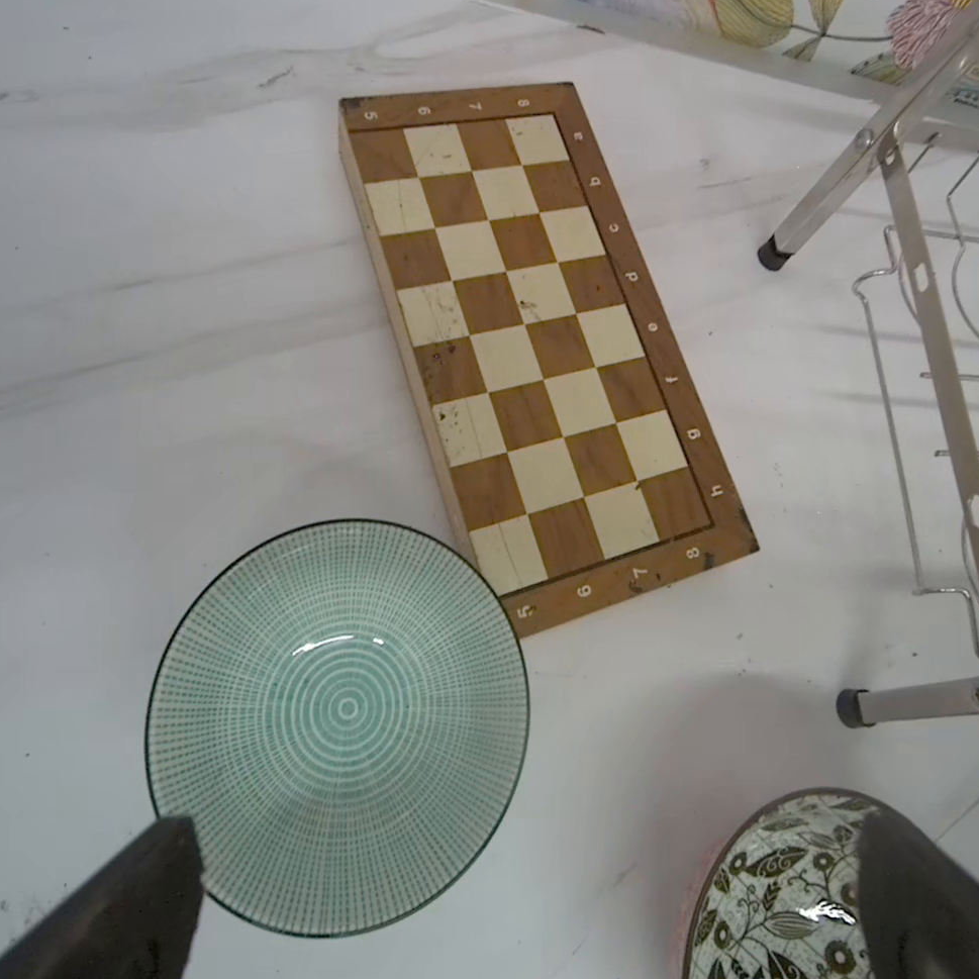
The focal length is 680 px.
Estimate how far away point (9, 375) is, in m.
0.271
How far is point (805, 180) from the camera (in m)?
0.416
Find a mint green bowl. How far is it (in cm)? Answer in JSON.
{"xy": [334, 737], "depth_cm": 25.0}
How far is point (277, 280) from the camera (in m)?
0.310
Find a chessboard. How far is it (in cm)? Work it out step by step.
Position in the image: (571, 438)
Opposite edges: (436, 93), (626, 598)
Span in the image = √((626 - 436)² + (598 - 93)²) = 540 px
Real span ≈ 23.7 cm
Distance from the camera = focal length × real span / span in the image = 680 × 23.7 / 540 = 29.8 cm
